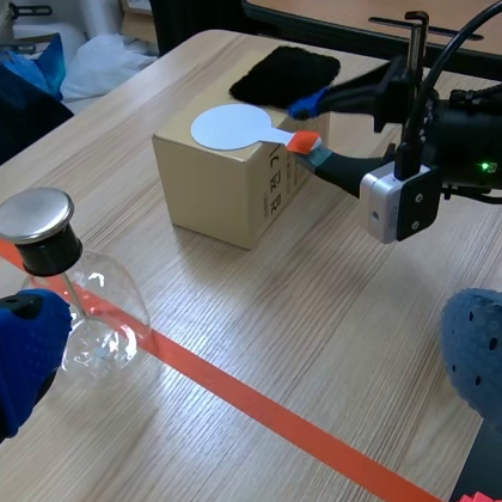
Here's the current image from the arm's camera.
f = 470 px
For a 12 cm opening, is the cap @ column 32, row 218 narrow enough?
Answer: Yes.
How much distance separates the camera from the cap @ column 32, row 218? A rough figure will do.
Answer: 28 cm.
